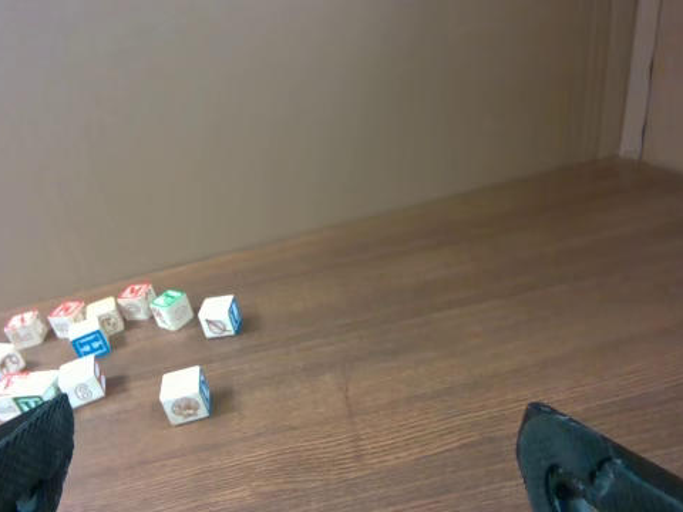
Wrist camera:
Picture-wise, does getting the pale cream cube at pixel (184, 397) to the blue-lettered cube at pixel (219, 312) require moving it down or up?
up
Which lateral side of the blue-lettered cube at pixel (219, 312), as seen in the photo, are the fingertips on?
right
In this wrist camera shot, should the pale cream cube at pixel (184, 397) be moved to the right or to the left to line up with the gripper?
right
